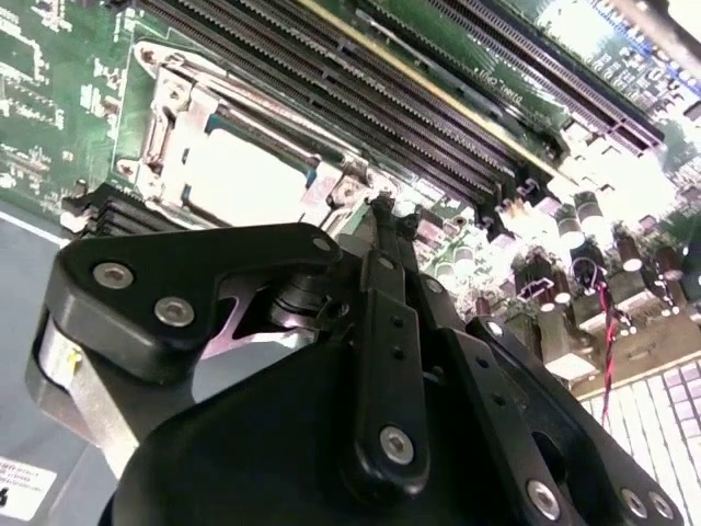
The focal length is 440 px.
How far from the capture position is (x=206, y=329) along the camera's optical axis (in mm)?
73

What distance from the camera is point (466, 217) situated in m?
0.17

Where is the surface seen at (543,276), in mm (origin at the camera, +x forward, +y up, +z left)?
(172, -6, -78)

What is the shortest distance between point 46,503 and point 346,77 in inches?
7.42

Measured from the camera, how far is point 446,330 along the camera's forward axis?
0.10 meters

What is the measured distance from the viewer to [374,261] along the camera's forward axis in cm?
11.9

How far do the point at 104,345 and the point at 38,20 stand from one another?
0.440 feet

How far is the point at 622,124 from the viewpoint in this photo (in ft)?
0.40

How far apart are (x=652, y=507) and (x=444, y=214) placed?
0.374 ft

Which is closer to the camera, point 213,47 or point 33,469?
point 213,47

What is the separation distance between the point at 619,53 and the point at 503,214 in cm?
5.6

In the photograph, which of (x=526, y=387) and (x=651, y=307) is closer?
(x=526, y=387)

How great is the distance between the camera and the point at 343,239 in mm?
133

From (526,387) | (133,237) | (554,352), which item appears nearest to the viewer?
(133,237)

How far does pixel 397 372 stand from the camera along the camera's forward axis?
3.02 inches

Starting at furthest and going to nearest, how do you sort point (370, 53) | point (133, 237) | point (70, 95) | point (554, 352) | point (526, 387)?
point (554, 352)
point (70, 95)
point (370, 53)
point (526, 387)
point (133, 237)

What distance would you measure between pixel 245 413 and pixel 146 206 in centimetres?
15.9

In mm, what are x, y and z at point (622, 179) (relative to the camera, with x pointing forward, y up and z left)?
(147, 28, -93)

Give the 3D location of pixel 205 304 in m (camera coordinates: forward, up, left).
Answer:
(0.077, -0.008, 0.026)

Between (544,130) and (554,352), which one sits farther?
(554,352)

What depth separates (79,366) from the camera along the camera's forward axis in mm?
72

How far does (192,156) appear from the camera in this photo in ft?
0.54
